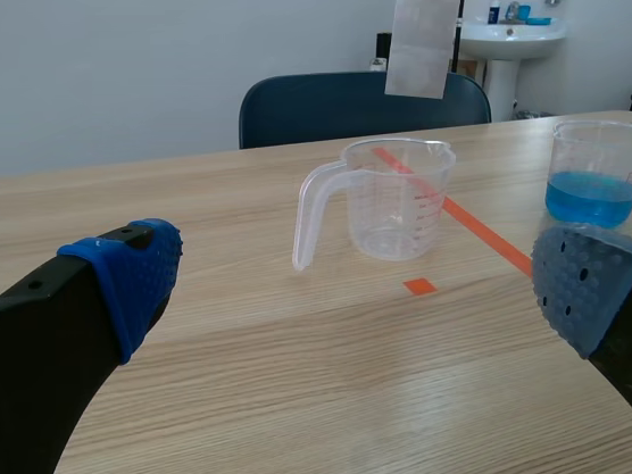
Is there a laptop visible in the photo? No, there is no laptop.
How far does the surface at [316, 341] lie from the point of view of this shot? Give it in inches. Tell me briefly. Estimated at 12.0 inches.
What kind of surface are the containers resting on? A light wood-grain tabletop.
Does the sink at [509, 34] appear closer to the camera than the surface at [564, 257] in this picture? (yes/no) no
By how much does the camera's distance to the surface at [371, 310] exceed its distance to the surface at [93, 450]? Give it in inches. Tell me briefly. Approximately 3.9 inches.
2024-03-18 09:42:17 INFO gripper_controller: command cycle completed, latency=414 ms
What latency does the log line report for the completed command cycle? The log line reports a latency of 414 ms.
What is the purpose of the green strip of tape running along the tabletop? The strip is orange-red, not green; its purpose is not evident.
